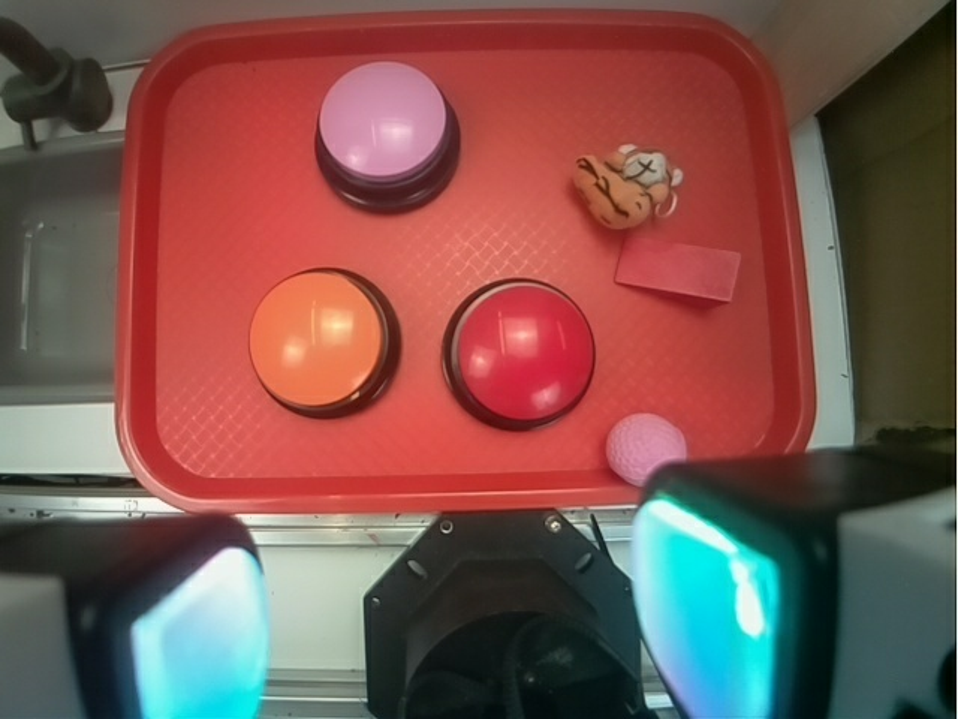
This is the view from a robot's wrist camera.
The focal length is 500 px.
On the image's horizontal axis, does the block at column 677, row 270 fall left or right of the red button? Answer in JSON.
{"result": "right"}
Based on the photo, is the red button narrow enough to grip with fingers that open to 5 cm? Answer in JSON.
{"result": false}
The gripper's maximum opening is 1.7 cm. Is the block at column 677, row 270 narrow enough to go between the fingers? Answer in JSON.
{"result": false}
